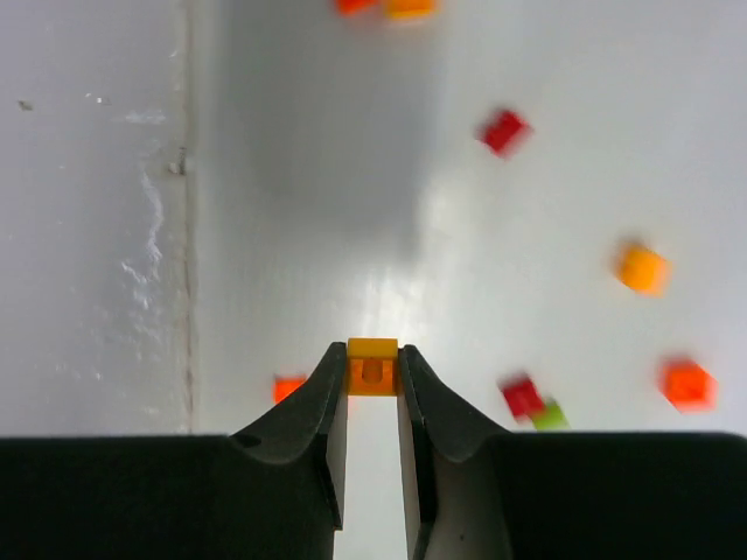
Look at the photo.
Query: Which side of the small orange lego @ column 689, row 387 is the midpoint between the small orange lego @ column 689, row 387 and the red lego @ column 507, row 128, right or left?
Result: left
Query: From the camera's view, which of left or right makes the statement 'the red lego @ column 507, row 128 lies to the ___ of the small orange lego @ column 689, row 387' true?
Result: left
